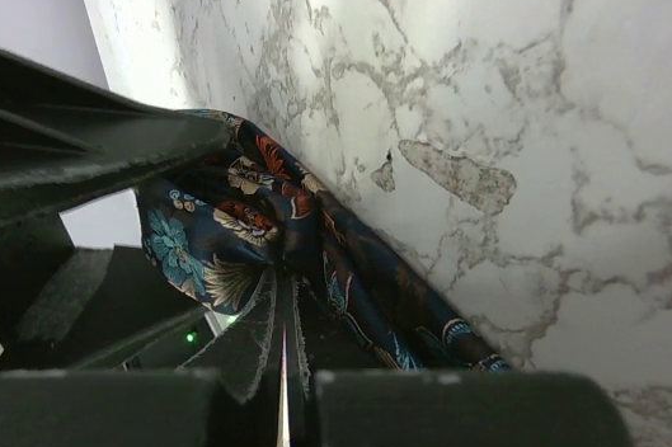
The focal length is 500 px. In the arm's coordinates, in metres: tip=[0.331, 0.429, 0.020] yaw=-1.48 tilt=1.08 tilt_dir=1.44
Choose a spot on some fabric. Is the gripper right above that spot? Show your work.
Fabric: at (243, 212)
Spot straight below the gripper: (287, 279)
Error right in the image: about -0.008 m
Error up in the image: about 0.023 m
Image right, in the arm's axes = (cos(yaw), sin(yaw)) = (cos(-1.48), sin(-1.48)) = (0.091, -0.996)
Image up, in the arm's axes = (-sin(yaw), cos(yaw)) = (0.996, 0.091)
Move = error right * image right + error up * image up = -0.008 * (0.091, -0.996) + 0.023 * (0.996, 0.091) = (0.022, 0.010) m
Goal = tip + move = (0.331, 0.429) + (0.022, 0.010) = (0.353, 0.439) m
Length of the move = sqrt(0.022^2 + 0.010^2) = 0.024 m
Lined up (within 0.02 m)? 0.024 >= 0.02, so no
